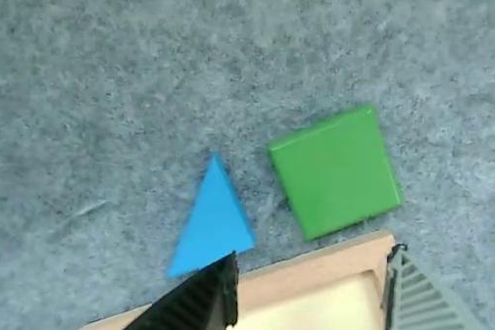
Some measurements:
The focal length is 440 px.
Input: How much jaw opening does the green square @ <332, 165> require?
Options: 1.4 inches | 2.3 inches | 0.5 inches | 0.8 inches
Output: 1.4 inches
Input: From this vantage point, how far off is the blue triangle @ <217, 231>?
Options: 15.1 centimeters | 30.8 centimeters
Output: 15.1 centimeters
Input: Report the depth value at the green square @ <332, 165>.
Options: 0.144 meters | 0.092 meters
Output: 0.144 meters
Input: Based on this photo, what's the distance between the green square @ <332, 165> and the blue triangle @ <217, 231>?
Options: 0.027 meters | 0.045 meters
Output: 0.045 meters
